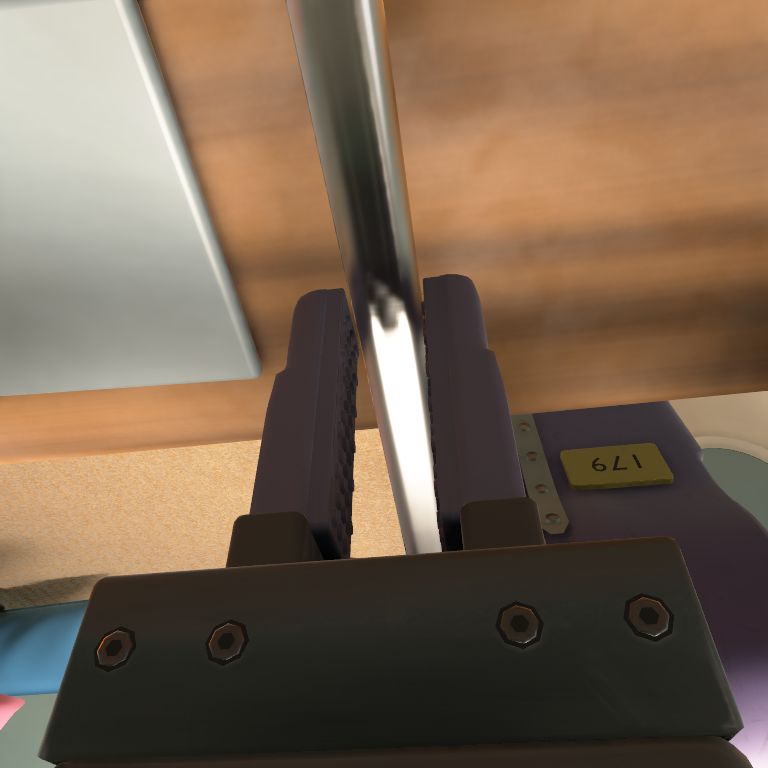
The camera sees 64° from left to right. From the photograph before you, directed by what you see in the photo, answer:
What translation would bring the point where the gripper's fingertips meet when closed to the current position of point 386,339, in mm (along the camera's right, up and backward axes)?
(0, -6, -1)

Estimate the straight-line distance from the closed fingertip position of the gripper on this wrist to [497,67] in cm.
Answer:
8.5

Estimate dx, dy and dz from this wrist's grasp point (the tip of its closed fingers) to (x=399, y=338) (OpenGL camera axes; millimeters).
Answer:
(2, -6, 0)

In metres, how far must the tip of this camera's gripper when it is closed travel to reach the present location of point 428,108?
0.078

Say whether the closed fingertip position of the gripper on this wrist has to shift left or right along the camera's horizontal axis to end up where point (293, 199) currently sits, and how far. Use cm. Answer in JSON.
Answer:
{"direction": "left", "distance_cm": 3.0}

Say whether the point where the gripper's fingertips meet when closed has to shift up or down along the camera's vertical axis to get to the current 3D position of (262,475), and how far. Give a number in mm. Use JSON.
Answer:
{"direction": "down", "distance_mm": 29}

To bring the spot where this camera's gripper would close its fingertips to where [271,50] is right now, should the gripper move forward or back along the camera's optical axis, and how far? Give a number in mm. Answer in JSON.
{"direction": "forward", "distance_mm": 33}

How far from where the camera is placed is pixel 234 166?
0.186 m

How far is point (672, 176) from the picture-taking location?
0.190m

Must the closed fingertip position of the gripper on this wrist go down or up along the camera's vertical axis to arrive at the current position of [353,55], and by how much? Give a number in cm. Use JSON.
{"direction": "up", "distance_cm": 3.6}

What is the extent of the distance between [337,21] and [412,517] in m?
0.120

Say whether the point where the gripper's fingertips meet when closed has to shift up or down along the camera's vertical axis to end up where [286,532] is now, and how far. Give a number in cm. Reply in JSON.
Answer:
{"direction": "down", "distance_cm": 3.5}

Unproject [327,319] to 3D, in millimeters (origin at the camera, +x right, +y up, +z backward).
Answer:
(-11, 12, -118)

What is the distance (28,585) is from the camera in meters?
2.282

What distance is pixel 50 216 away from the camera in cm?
19.0

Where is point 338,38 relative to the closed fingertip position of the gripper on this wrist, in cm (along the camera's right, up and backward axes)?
(-0.8, 3.8, 3.6)

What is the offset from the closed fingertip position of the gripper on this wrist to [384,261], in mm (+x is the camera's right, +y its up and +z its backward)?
(-1, 9, 11)

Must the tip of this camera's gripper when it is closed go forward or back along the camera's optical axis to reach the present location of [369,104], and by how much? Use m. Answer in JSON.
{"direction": "back", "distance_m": 0.029}
